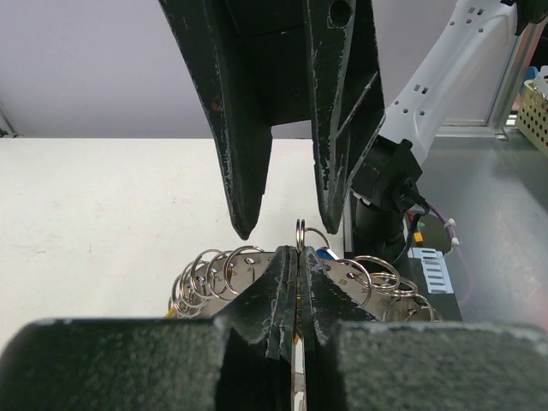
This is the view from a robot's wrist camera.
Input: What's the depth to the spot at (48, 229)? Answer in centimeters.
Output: 55.2cm
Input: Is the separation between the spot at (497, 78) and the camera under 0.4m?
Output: nope
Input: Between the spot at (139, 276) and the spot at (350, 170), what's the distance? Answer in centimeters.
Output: 38.6cm
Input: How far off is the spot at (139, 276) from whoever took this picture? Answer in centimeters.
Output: 47.9cm
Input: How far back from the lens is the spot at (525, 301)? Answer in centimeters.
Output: 40.5cm
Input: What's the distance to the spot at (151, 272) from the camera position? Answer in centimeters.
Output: 48.0cm
